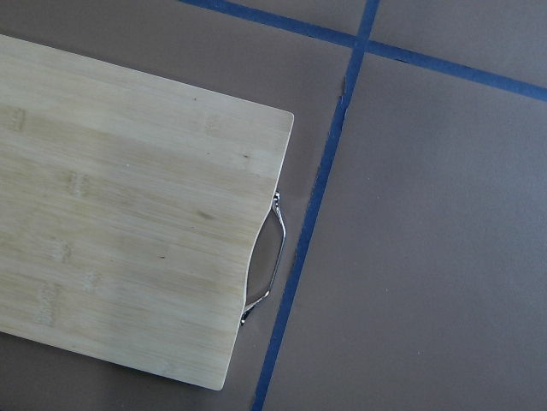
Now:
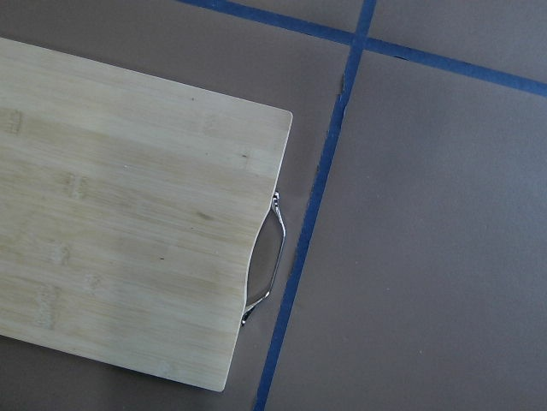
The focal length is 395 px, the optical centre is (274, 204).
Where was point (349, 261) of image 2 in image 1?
[349, 262]
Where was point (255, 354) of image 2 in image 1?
[254, 353]
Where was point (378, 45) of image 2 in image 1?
[379, 48]
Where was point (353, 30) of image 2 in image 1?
[355, 33]
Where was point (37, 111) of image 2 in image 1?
[40, 109]
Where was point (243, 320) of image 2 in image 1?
[242, 319]
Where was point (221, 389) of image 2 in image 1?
[220, 387]
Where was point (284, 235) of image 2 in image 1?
[284, 235]
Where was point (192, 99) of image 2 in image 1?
[195, 99]
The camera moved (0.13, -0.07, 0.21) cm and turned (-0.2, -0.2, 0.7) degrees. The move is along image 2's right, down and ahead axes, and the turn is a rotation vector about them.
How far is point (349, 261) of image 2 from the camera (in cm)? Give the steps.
Same point in image 1: (349, 262)
Lens distortion: small
Without the rotation = (349, 262) rotated by (0.2, 0.2, -0.7) degrees = (351, 260)
Shift in x = 351 - 349 = 2 px, too small to triangulate
Depth ≈ 33.8 cm
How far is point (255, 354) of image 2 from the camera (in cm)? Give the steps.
Same point in image 1: (254, 353)
Lens distortion: small
Without the rotation = (254, 353) rotated by (0.2, 0.2, -0.7) degrees = (257, 352)
Shift in x = 257 - 255 = 2 px, too small to triangulate
Depth ≈ 34.4 cm
